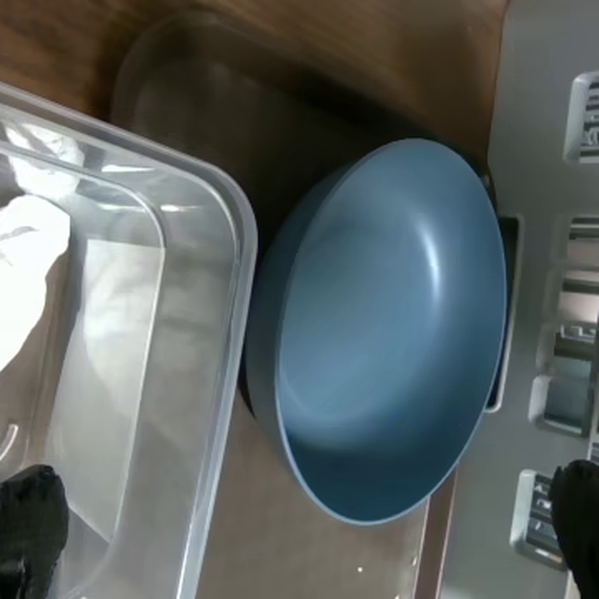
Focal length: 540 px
Distance between end-effector fingertips and the blue plate seen at (373, 335) in centimetres? Tell me briefly. Answer: I estimate 24.6 cm.
